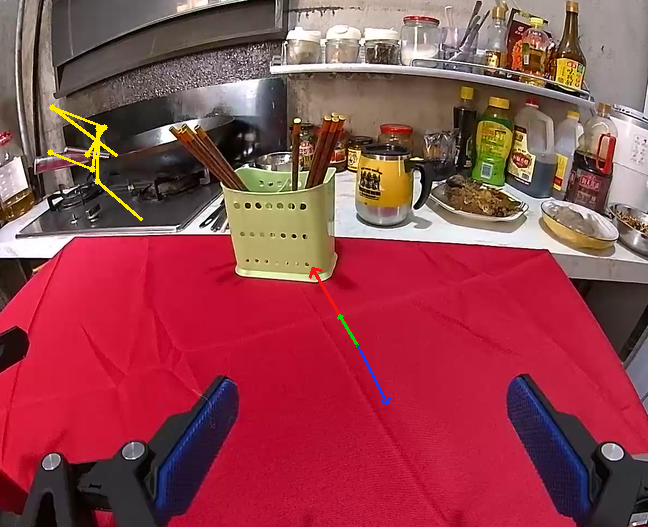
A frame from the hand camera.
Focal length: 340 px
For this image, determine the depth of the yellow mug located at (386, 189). ~54.7cm
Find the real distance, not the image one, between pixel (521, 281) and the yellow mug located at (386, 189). ~26.2cm
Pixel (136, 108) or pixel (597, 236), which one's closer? Pixel (597, 236)
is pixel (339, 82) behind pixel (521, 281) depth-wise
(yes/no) Yes
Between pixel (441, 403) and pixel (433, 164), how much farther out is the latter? ~51.7cm
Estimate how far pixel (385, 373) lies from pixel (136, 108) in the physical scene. ~108.9cm
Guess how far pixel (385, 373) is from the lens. ~31.9cm
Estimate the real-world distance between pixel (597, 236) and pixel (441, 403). ~49.6cm
